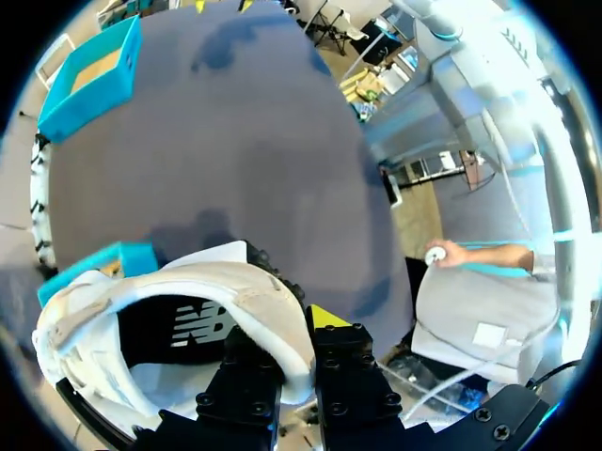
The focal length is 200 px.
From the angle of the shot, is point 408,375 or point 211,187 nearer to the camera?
point 211,187

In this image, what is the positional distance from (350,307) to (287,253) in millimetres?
238

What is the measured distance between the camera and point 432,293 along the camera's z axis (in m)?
0.565

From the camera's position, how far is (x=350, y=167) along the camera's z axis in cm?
52.5

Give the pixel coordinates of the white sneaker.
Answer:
[268, 294]

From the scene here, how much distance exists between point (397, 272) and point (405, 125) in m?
0.583

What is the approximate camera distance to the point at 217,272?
8.7 cm

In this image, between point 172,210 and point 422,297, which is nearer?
point 172,210

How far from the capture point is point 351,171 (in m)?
0.525

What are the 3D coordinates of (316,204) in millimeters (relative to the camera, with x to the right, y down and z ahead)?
(41, -62, 476)

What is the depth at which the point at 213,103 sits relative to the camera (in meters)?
0.387

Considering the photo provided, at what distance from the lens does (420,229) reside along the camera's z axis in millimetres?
1823

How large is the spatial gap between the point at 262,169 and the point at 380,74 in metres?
2.093

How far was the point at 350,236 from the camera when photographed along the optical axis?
1.672 ft

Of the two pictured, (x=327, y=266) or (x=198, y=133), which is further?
(x=327, y=266)

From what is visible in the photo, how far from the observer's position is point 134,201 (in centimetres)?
31.3

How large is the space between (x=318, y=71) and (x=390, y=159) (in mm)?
568

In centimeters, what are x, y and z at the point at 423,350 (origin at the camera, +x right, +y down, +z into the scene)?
(48.2, 46.9, 55.4)

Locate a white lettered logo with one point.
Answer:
[193, 324]
